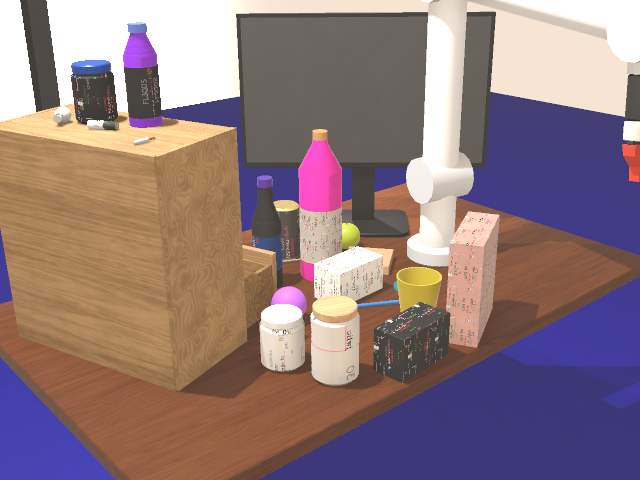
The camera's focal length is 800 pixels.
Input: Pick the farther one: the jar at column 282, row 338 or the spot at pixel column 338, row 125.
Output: The spot at pixel column 338, row 125
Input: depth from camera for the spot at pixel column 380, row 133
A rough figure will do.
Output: 188 centimetres
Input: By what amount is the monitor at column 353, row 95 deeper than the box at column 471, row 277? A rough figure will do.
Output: 49 centimetres
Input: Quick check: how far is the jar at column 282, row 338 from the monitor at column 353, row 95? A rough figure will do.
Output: 75 centimetres
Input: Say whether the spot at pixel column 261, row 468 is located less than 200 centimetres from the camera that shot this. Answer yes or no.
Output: Yes
